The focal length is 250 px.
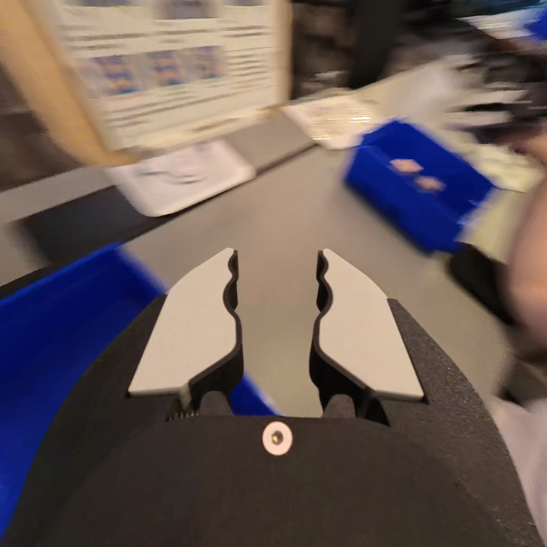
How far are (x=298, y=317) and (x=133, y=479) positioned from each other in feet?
1.173

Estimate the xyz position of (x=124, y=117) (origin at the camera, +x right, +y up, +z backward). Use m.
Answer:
(-0.169, 0.179, -0.280)

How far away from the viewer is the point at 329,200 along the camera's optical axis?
53.4 cm

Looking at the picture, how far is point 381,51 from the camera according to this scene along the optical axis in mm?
1125

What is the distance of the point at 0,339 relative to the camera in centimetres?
25.6

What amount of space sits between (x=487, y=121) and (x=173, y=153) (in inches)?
23.57

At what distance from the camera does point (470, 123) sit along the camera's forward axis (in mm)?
452

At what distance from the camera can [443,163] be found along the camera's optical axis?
1.874ft

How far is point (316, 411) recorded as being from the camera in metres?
0.340

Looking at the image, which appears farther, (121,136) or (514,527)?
(121,136)

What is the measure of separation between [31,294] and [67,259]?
0.137 metres

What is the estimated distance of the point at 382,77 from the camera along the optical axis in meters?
1.258

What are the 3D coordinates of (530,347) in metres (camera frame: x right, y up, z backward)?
(0.832, -0.236, -0.775)

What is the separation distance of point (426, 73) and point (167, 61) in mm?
1406

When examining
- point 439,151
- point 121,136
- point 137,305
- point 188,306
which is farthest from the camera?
point 439,151

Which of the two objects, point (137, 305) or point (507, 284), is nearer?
point (137, 305)

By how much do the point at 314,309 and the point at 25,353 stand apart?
0.372 m

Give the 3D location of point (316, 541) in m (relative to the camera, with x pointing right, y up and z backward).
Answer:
(0.007, -0.041, -0.039)

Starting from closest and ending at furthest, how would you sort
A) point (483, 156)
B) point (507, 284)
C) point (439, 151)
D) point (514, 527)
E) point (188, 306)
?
point (514, 527) → point (188, 306) → point (507, 284) → point (439, 151) → point (483, 156)

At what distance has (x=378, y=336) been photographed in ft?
0.253

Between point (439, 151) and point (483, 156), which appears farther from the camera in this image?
point (483, 156)

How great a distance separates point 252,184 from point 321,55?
3088 mm

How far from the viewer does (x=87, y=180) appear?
42.9 cm
